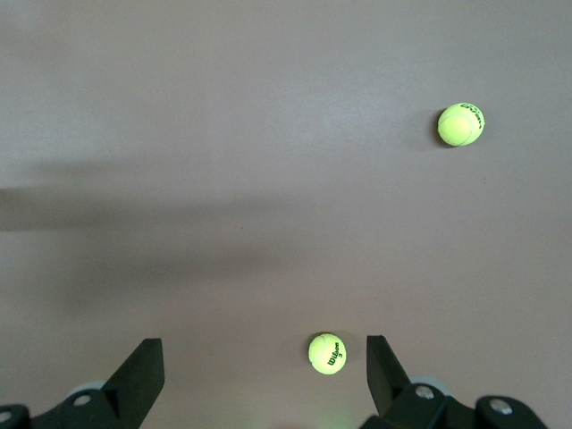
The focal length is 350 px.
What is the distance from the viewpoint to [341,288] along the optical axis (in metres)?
0.64

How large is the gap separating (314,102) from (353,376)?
52.5 cm

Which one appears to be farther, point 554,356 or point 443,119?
point 554,356

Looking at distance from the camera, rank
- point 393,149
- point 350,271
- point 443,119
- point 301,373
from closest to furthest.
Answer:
point 443,119
point 393,149
point 350,271
point 301,373

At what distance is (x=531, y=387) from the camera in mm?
675

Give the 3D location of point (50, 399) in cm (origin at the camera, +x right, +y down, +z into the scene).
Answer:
(-48.6, 37.7, 70.1)

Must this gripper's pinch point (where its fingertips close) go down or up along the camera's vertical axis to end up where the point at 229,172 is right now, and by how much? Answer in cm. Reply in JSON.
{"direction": "up", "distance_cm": 13.6}

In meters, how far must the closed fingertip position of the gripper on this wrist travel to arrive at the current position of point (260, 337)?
0.53

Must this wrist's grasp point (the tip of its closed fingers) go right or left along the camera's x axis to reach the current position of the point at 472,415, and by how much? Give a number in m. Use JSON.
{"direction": "right", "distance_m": 0.064}

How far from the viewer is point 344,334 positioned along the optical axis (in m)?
0.66

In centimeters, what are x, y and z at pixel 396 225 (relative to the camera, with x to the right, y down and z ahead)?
(19.3, 1.7, 61.7)

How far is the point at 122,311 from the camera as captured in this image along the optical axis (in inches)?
26.00

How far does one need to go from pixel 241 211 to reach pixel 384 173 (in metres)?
0.26

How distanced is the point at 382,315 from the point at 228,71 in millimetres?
514

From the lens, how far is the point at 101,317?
2.178 feet

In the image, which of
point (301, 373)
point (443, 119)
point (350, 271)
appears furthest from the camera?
point (301, 373)

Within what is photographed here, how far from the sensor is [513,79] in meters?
0.56

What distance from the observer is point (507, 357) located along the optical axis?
66.4 centimetres

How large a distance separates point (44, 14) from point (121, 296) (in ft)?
1.63

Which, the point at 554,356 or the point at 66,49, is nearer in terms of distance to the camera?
the point at 66,49

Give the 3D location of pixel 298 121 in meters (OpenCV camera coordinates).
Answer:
(0.018, -0.160, 0.584)

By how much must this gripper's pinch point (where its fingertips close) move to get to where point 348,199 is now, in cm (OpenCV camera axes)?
(11.6, -8.8, 44.5)

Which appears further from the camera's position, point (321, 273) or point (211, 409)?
point (211, 409)

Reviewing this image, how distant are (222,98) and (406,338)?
553 mm

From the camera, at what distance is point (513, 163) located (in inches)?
23.27

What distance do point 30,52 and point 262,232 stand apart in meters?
0.49

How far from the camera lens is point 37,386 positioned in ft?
2.28
